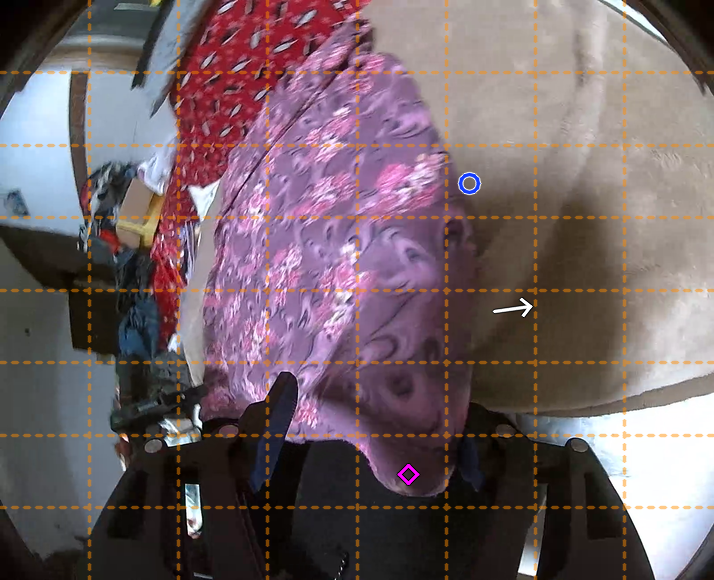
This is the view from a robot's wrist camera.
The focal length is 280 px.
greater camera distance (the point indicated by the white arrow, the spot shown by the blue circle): spot shown by the blue circle
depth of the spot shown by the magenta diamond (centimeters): 7.3
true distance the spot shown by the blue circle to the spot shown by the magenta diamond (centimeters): 14.2
